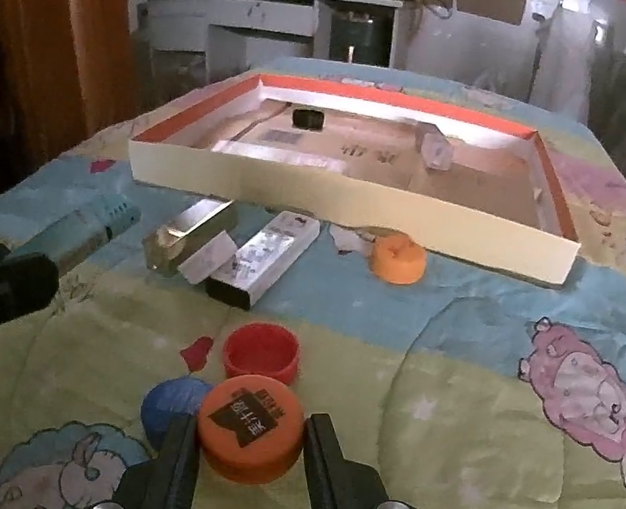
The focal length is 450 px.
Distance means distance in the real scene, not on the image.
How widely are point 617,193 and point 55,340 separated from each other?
0.512m

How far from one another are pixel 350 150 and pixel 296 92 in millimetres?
145

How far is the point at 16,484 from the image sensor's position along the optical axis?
12.2 centimetres

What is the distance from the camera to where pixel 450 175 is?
1.144 ft

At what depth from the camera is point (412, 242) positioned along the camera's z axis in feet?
0.813

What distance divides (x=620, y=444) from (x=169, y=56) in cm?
228.9

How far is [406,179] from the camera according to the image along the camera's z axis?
1.097ft

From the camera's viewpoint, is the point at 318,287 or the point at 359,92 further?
the point at 359,92

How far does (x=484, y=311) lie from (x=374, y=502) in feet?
0.541

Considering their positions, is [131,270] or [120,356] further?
[131,270]

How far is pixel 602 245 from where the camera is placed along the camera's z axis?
30.1cm

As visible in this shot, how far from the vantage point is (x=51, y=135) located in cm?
35.3

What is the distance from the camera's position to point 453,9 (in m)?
1.871

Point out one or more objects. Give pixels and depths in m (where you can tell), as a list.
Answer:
- small orange cap (398, 258): 0.235 m
- blue cap (171, 404)
- tray (336, 192): 0.266 m
- gold box (188, 233): 0.234 m
- lighter (86, 233): 0.156 m
- black-and-white box (263, 261): 0.225 m

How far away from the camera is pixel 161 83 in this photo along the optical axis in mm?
2109

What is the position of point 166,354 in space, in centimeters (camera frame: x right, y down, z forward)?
(-6.2, 4.2, 18.3)

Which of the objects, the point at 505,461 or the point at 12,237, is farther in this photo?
the point at 12,237

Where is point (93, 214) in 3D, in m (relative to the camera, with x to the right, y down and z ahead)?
(-0.084, -0.017, 0.162)
